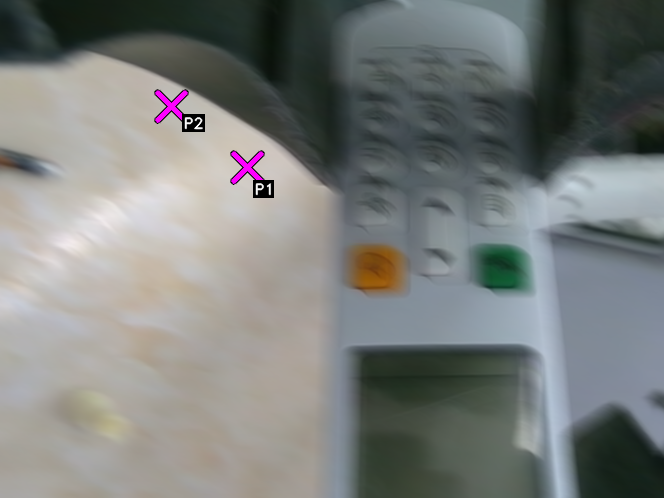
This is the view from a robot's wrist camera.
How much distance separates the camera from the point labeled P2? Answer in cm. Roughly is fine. 39
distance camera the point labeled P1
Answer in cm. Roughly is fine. 45
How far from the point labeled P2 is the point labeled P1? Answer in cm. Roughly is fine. 8
